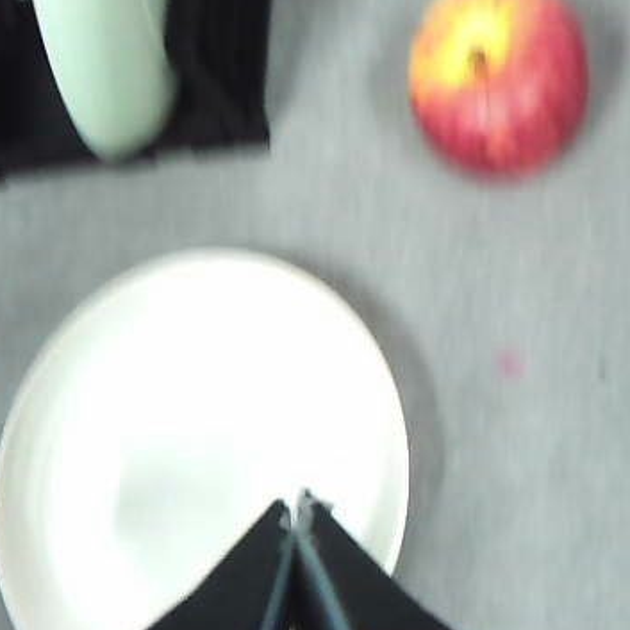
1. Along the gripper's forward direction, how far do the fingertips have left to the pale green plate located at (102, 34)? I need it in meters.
0.216m
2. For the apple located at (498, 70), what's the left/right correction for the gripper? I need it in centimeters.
7.3cm to the right
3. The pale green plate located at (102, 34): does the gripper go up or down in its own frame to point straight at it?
up
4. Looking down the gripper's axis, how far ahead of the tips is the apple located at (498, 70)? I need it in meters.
0.222m
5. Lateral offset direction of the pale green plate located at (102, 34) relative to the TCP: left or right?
left
